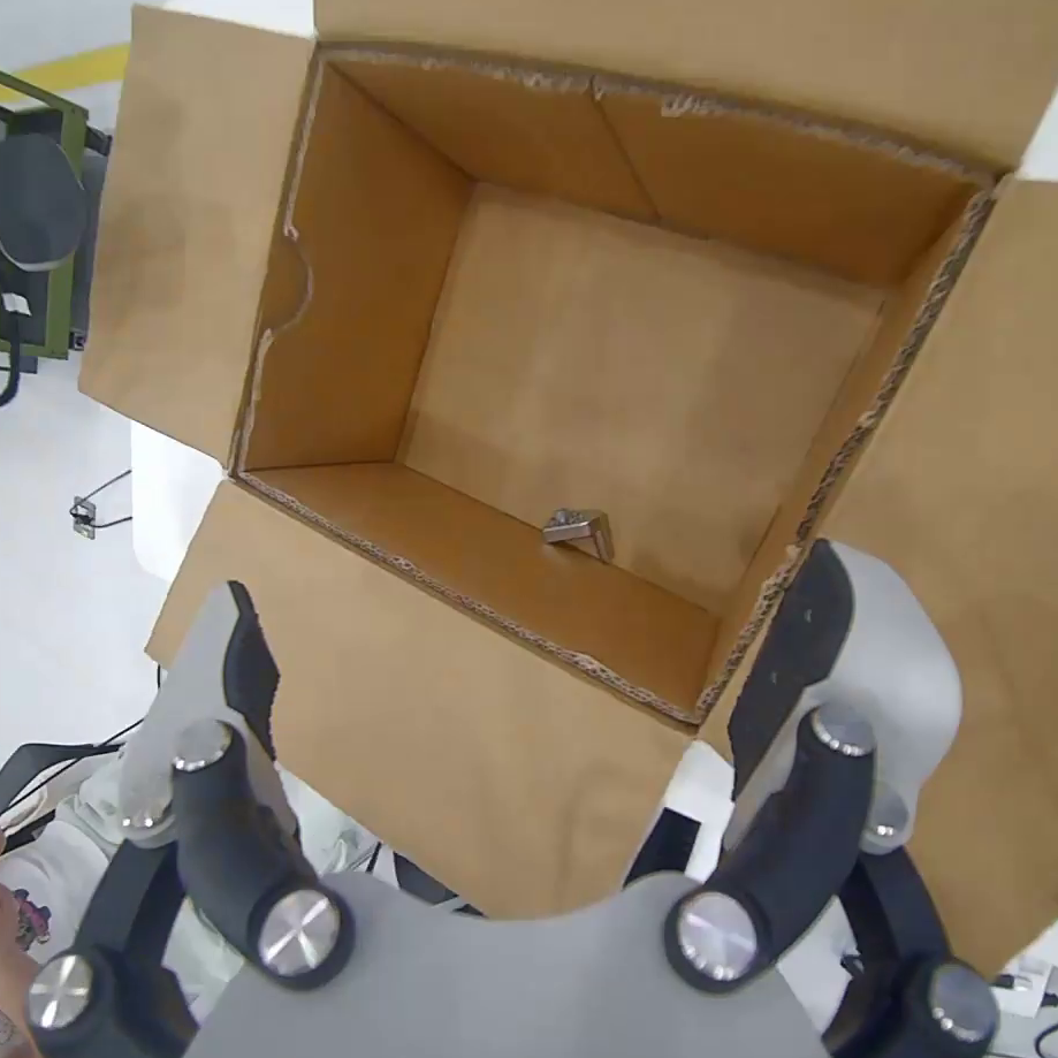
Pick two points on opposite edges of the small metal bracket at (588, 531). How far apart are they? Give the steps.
True span ≈ 4.6 cm
Edges: (549, 518), (610, 539)
Span in the image = sqrt((610 - 549)^2 + (539 - 518)^2) = 65 px
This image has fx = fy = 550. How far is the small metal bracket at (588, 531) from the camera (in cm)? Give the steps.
Distance = focal length * true span / span in the image = 550 * 4.6 / 65 = 38.9 cm
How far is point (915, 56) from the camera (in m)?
0.150
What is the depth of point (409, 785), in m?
0.278
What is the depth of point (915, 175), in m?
0.175
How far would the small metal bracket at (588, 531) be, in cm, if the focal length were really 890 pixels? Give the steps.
Distance = focal length * true span / span in the image = 890 * 4.6 / 65 = 63.0 cm
